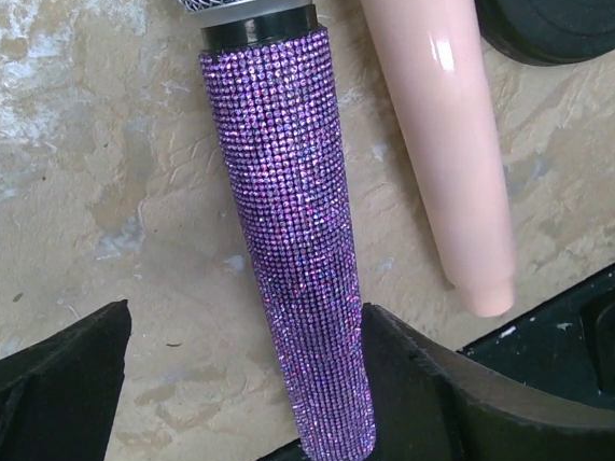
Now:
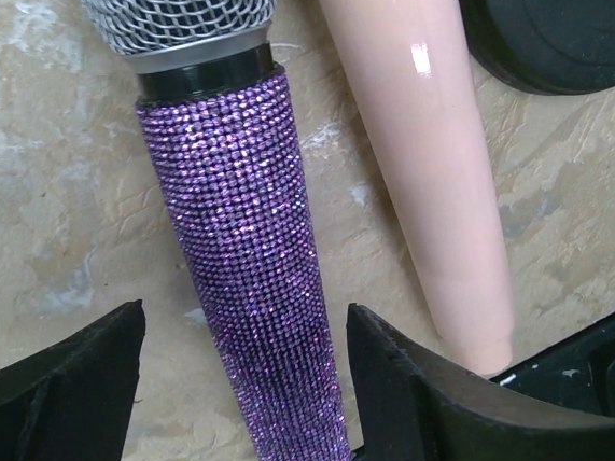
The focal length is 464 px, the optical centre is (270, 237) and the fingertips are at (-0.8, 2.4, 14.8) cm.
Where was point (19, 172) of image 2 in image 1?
[87, 124]
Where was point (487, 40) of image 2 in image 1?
[489, 14]
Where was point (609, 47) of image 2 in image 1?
[592, 20]
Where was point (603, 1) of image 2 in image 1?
out of view
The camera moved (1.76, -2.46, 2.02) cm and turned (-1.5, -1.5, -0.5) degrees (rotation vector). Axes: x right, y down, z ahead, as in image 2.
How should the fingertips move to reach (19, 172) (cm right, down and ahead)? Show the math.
In image 1: (87, 124)
Lens distortion: small
With the camera's turn undone = (87, 124) rotated by (1.5, 1.5, 0.5) degrees = (101, 111)
Parallax in x = 101 − 19 = 82 px
Pixels from centre = 101 − 270 = -169 px
Depth = (focal length × move right − pixels from centre × move ahead) ÷ parallax = (464 × 1.76 − (-169) × 2.02) ÷ 82 = (816.64 − (-341.38)) ÷ 82 = 1158.02 ÷ 82 = 14.1 cm
Right of the camera = (x − centre x) × depth ÷ focal length = (19 − 270) × 14.1 ÷ 464 = -7.6 cm
Down from the camera = (y − centre y) × depth ÷ focal length = (172 − 237) × 14.1 ÷ 464 = -2.0 cm
Offset = (right, down, depth) − fingertips = (-7.6, -2.0, 14.1) − (-0.8, 2.4, 14.8) = (-6.8, -4.4, -0.7) cm
Between the fingers? no
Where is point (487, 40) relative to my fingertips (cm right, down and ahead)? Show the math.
In image 1: (489, 14)
Lens distortion: small
With the camera's turn undone = (489, 14) rotated by (1.5, 1.5, 0.5) degrees = (509, -2)
Parallax in y = -2 − 40 = -42 px
Pixels from centre = -2 − 237 = -239 px
Depth = (focal length × move down − pixels from centre × move ahead) ÷ parallax = (464 × (-2.46) − (-239) × 2.02) ÷ (-42) = (-1141.44 − (-482.78)) ÷ (-42) = -658.66 ÷ (-42) = 15.7 cm
Right of the camera = (x − centre x) × depth ÷ focal length = (487 − 270) × 15.7 ÷ 464 = 7.3 cm
Down from the camera = (y − centre y) × depth ÷ focal length = (40 − 237) × 15.7 ÷ 464 = -6.7 cm
Offset = (right, down, depth) − fingertips = (7.3, -6.7, 15.7) − (-0.8, 2.4, 14.8) = (8.1, -9.1, 0.9) cm
Between the fingers? no
